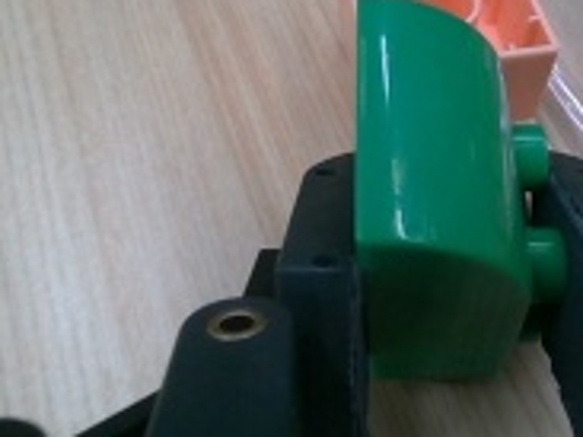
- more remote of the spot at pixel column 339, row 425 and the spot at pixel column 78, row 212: The spot at pixel column 78, row 212.
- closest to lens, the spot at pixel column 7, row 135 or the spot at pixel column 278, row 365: The spot at pixel column 278, row 365.
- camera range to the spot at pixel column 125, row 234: 0.12 meters.
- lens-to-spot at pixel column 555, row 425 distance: 0.10 meters.
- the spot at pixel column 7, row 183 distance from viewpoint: 0.13 meters.
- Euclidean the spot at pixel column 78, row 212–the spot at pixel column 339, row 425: 0.07 meters.
